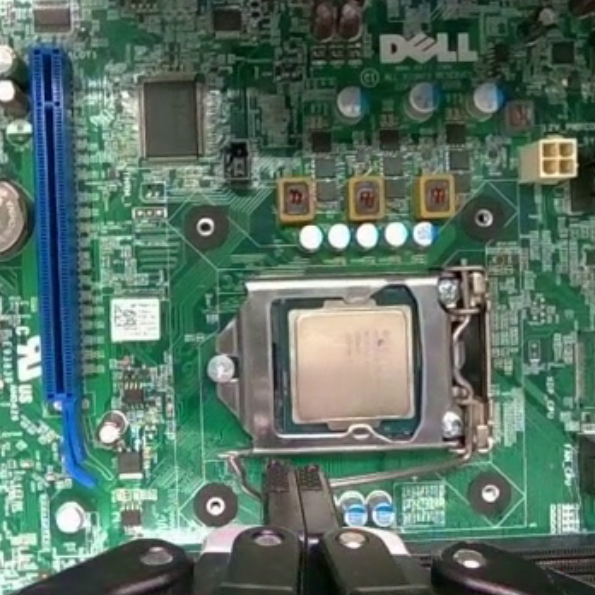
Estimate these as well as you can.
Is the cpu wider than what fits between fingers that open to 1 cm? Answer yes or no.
yes
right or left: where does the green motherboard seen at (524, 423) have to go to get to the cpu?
left
